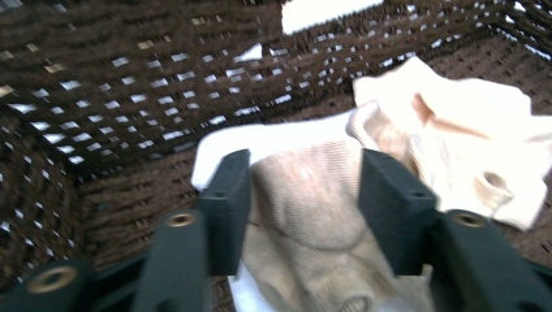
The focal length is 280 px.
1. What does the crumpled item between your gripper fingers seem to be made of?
It seems to be made of soft fabric.
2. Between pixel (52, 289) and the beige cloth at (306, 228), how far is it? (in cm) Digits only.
7.0
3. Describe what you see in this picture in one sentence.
Two dark gripper fingers are positioned around a crumpled beige cloth, with more pale fabric nearby, inside a dark brown woven basket.
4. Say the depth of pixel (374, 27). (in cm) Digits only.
18.9
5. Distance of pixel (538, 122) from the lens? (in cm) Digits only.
17.6
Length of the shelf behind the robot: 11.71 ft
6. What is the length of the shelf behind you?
The shelf behind me is 11.71 ft long.
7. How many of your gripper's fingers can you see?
Two fingers.
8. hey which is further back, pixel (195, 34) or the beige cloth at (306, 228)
pixel (195, 34)
